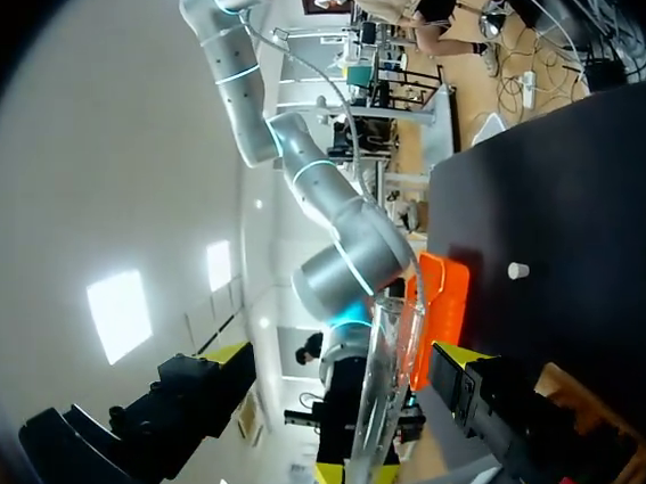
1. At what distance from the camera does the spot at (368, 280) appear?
roughly 34.5 centimetres
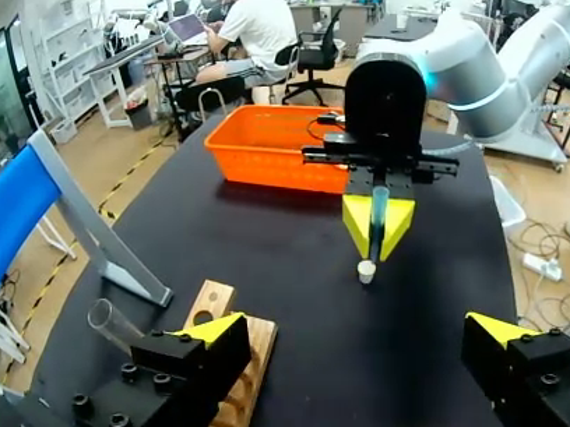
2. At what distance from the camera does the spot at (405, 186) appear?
roughly 20.9 centimetres
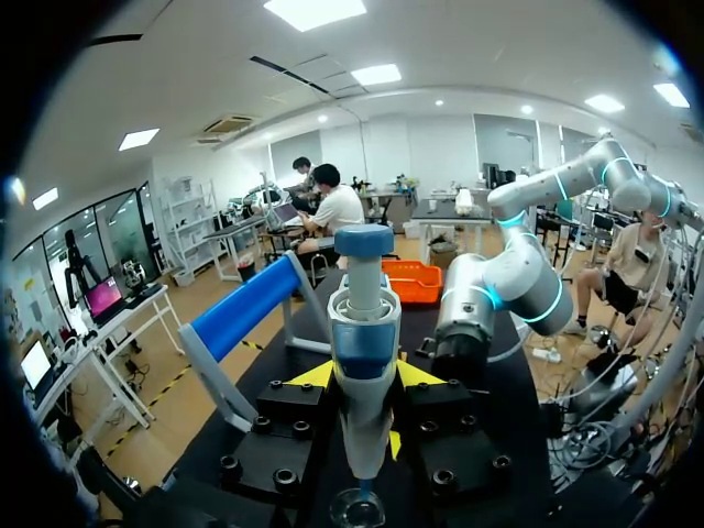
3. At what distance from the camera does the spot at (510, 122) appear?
roughly 371.8 centimetres
